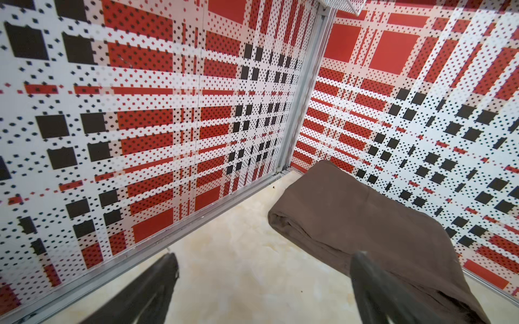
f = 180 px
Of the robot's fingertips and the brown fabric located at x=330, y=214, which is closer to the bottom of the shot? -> the robot's fingertips
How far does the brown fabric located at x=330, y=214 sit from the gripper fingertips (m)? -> 0.304 meters
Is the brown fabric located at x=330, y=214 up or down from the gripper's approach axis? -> down
